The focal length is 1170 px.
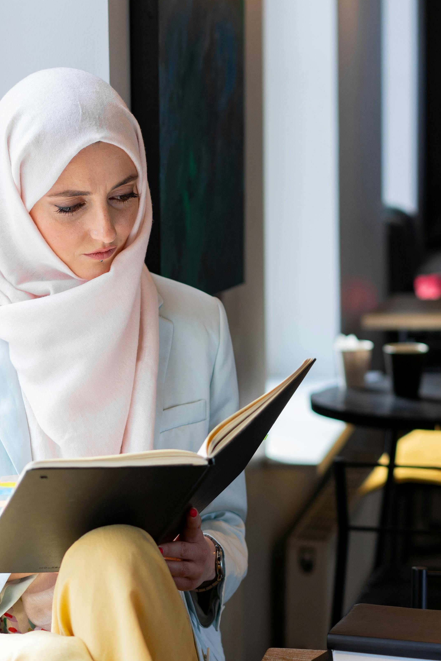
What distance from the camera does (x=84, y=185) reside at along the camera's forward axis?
4.95 feet

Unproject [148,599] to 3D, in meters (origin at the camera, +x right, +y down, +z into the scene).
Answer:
(-0.07, 0.27, 1.17)

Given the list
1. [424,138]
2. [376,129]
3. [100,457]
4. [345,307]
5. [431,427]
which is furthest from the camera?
[424,138]

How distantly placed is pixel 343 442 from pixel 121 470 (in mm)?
2781

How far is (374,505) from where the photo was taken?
13.6 ft

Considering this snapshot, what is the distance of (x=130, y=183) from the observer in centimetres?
156

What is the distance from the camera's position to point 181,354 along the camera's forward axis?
1.66m

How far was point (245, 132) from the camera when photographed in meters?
2.70

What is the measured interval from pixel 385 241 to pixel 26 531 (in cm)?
444

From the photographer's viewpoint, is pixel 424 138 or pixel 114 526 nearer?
pixel 114 526

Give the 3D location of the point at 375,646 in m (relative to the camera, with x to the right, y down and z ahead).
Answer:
(0.14, 0.30, 1.09)

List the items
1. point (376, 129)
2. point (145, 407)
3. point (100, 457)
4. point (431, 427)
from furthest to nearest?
1. point (376, 129)
2. point (431, 427)
3. point (145, 407)
4. point (100, 457)

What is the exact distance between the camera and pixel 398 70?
6.26 m

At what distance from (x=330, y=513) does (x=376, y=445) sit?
1.54 meters

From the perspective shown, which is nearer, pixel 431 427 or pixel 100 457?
pixel 100 457

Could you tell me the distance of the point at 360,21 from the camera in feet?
14.5

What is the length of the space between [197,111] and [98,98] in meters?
0.67

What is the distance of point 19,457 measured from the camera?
4.90 feet

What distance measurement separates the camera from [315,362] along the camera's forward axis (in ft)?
11.8

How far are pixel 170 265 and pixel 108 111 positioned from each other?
491 millimetres

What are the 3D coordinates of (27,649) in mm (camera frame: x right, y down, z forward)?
(-192, 317, 1148)

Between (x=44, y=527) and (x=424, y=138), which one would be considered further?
(x=424, y=138)

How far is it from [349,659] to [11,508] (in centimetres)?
35
